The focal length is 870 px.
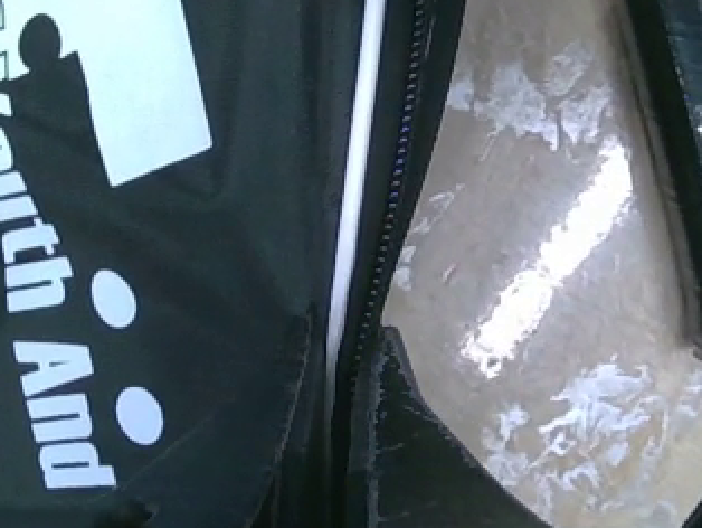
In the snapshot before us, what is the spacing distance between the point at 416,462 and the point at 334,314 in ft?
0.14

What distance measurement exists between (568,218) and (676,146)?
0.116ft

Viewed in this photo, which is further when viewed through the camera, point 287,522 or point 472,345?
point 472,345

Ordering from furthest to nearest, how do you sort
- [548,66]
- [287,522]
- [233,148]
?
[548,66] > [233,148] > [287,522]

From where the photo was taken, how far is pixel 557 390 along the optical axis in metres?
0.24

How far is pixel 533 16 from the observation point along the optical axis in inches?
9.16

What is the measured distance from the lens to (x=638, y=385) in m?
0.24

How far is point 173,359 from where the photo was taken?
168 millimetres

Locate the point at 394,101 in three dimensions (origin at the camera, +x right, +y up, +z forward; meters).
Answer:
(0.007, 0.024, 0.129)

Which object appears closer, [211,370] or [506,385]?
[211,370]

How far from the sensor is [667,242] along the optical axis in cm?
23.8

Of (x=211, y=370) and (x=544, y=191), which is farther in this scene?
(x=544, y=191)

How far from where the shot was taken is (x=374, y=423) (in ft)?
0.33

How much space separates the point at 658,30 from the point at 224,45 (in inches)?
4.78

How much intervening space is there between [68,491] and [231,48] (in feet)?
0.33

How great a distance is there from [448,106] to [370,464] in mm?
161

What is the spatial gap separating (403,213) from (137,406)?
7.0 centimetres

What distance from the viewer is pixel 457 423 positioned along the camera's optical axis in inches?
9.59

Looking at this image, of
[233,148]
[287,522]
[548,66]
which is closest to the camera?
[287,522]

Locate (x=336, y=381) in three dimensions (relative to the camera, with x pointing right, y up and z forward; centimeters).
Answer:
(-0.2, -1.5, 11.7)

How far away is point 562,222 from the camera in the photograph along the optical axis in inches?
9.36

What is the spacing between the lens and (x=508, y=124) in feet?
0.77

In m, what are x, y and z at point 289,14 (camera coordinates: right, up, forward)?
(-0.010, 0.041, 0.140)
